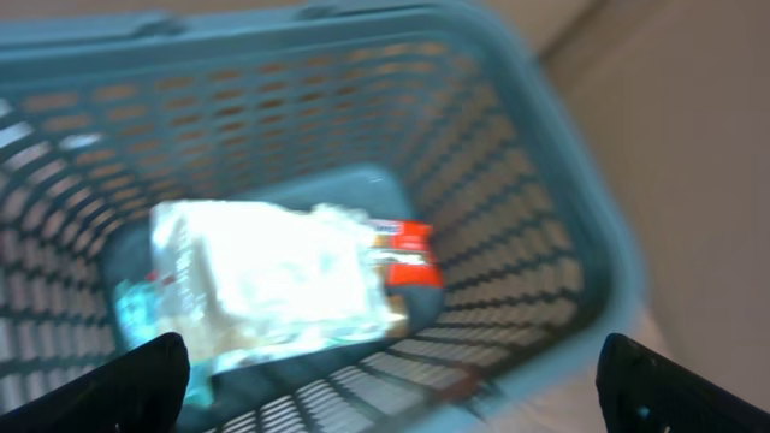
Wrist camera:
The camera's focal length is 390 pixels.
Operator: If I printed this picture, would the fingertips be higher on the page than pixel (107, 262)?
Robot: no
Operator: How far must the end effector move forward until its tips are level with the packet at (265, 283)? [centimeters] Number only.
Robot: 26.6
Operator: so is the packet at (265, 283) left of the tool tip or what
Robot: yes
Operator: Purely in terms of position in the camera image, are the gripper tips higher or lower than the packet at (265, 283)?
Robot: lower
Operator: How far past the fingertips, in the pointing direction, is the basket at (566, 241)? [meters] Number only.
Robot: 0.209
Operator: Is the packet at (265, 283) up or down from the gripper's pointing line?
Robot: down
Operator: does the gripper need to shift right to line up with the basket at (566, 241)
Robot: yes
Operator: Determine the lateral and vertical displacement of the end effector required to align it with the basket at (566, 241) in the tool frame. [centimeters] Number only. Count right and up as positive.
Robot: [14.8, -8.6]
